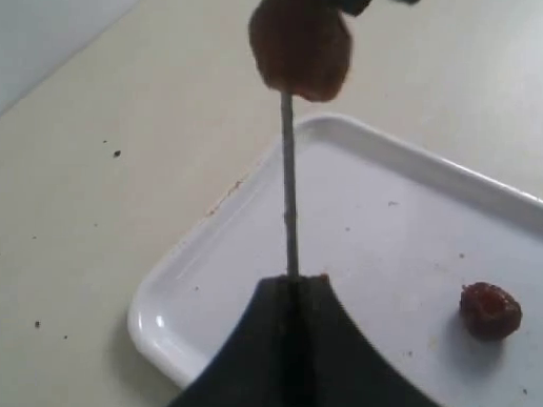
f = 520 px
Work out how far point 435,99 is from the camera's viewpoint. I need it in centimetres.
36.2
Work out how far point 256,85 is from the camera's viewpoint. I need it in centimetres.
39.0
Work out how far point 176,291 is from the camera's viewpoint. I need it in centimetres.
29.2
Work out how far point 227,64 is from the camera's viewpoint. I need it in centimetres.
40.8
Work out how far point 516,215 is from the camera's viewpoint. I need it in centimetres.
29.5
